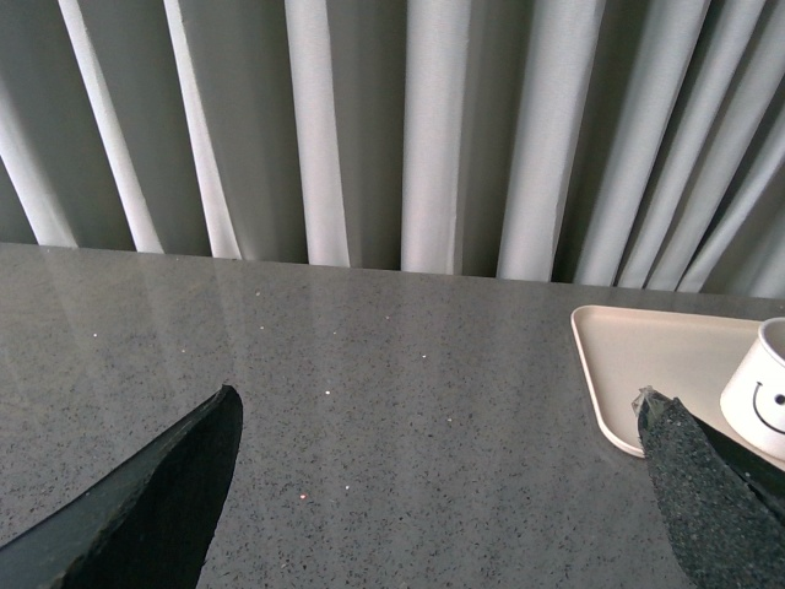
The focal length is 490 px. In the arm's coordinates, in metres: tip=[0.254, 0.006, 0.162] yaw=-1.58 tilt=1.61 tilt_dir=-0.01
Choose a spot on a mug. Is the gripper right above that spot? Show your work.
Mug: at (762, 388)
Where the gripper would land: below the picture
Error right in the picture ≈ 0.296 m
Error up in the picture ≈ 0.234 m
Picture right, in the arm's axes = (cos(yaw), sin(yaw)) = (cos(-1.58), sin(-1.58)) = (-0.009, -1.000)
Picture up, in the arm's axes = (-sin(yaw), cos(yaw)) = (1.000, -0.009)
Move = error right * picture right + error up * picture up = 0.296 * (-0.009, -1.000) + 0.234 * (1.000, -0.009) = (0.231, -0.298) m
New position = tip + move = (0.254, 0.006) + (0.231, -0.298) = (0.485, -0.292) m
Length of the move = sqrt(0.231^2 + (-0.298)^2) = 0.377 m
Lined up (within 0.02 m)? 0.377 >= 0.02, so no
